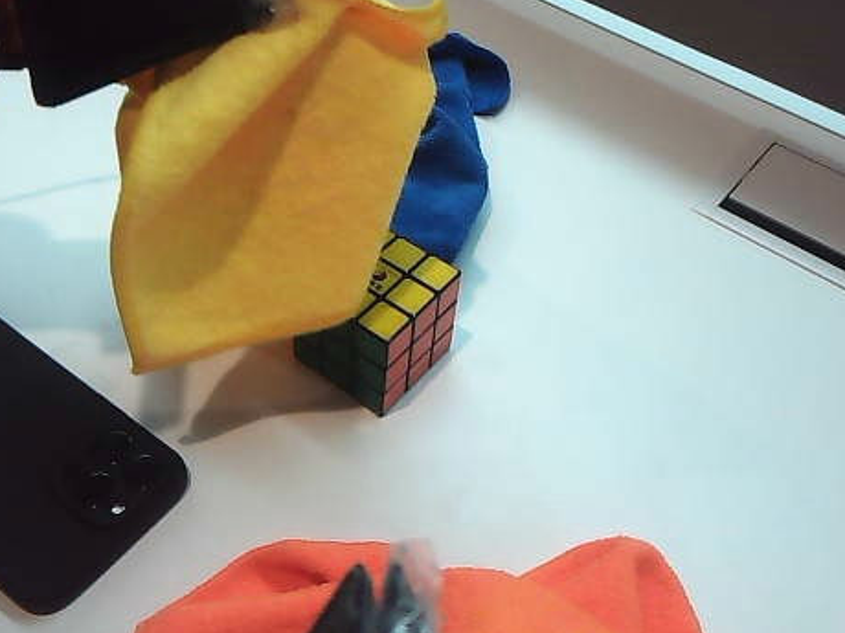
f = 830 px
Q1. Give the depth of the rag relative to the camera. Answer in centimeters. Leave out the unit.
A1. 32.0

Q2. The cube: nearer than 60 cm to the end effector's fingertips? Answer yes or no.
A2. Yes.

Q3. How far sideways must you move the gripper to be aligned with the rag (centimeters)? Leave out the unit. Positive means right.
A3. -7.3

